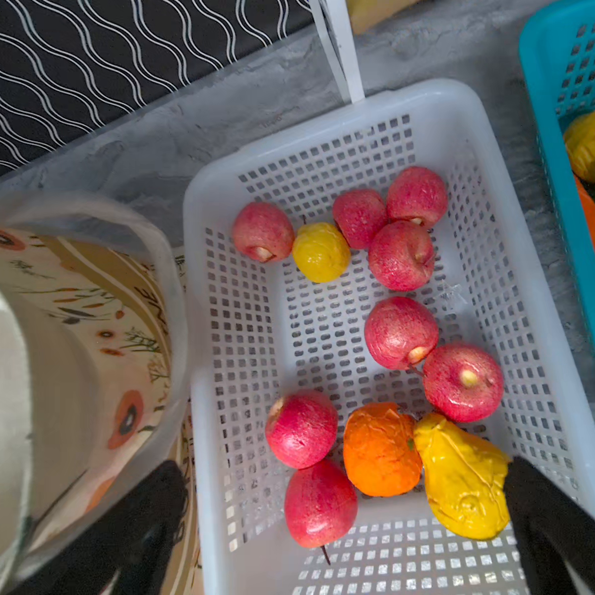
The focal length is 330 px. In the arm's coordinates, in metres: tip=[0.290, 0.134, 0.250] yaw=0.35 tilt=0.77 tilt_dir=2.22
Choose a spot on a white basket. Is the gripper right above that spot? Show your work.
White basket: pixel (426, 106)
Spot straight below the gripper: (407, 417)
Error right in the image: about 0.033 m
Error up in the image: about 0.228 m
Image right, in the arm's axes = (cos(yaw), sin(yaw)) = (cos(0.35), sin(0.35)) = (0.939, 0.343)
Image up, in the arm's axes = (-sin(yaw), cos(yaw)) = (-0.343, 0.939)
Move = error right * image right + error up * image up = 0.033 * (0.939, 0.343) + 0.228 * (-0.343, 0.939) = (-0.047, 0.225) m
Target = tip + move = (0.290, 0.134) + (-0.047, 0.225) = (0.243, 0.359) m
Distance to move = sqrt((-0.047)^2 + 0.225^2) = 0.230 m
Lined up (within 0.02 m)? 0.230 >= 0.02, so no
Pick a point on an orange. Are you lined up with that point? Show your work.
Orange: pixel (380, 448)
Spot straight below the gripper: (407, 417)
Error right in the image: about -0.020 m
Error up in the image: about -0.019 m
Image right, in the arm's axes = (cos(yaw), sin(yaw)) = (cos(0.35), sin(0.35)) = (0.939, 0.343)
Image up, in the arm's axes = (-sin(yaw), cos(yaw)) = (-0.343, 0.939)
Move = error right * image right + error up * image up = -0.020 * (0.939, 0.343) + (-0.019) * (-0.343, 0.939) = (-0.012, -0.025) m
Target = tip + move = (0.290, 0.134) + (-0.012, -0.025) = (0.278, 0.109) m
Distance to move = sqrt((-0.012)^2 + (-0.025)^2) = 0.028 m
Lined up (within 0.02 m)? 0.028 >= 0.02, so no
